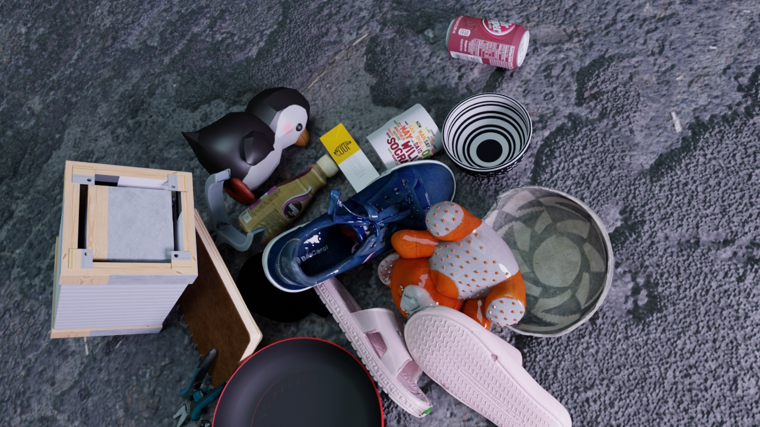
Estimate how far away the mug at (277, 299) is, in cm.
74.5
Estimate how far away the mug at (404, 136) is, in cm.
80.6
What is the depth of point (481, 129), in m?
0.730
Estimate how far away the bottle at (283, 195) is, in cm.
82.1
